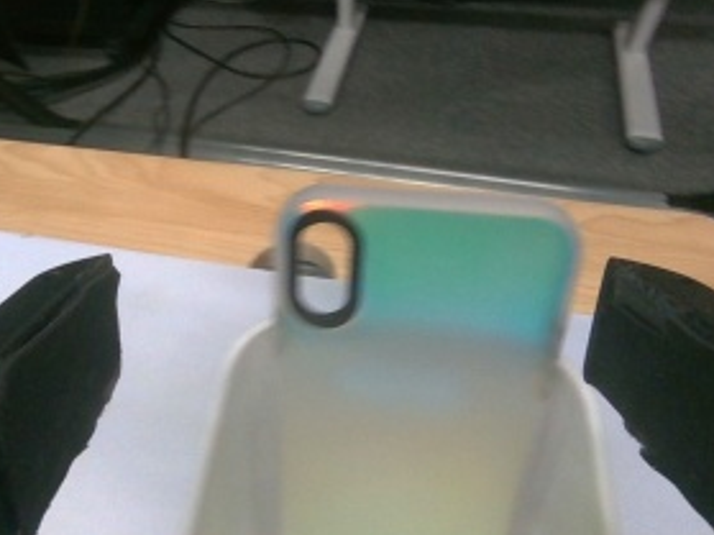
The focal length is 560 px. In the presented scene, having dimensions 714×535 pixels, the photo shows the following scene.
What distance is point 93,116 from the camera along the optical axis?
1378 mm

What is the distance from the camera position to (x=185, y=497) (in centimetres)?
21.9

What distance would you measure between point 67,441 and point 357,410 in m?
0.098

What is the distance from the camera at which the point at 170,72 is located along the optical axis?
4.887 ft

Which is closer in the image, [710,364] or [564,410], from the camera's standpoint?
[710,364]

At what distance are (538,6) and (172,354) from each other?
1.770 meters

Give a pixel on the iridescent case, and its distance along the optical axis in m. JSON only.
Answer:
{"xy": [426, 372], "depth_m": 0.155}

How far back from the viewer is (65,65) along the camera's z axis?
1423 millimetres

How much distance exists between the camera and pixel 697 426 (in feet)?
0.257

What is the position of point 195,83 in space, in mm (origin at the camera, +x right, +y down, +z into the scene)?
(-439, -502, 1464)

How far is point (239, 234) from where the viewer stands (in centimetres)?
33.0

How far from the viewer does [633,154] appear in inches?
52.17

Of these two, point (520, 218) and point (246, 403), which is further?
point (246, 403)

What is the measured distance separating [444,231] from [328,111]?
4.334 ft

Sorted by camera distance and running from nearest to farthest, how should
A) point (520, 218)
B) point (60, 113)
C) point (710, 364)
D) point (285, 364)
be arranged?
point (710, 364)
point (520, 218)
point (285, 364)
point (60, 113)

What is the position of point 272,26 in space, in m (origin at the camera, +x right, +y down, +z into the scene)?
(-0.253, -0.719, 1.626)

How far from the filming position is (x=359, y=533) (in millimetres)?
178

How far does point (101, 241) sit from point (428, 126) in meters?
1.142
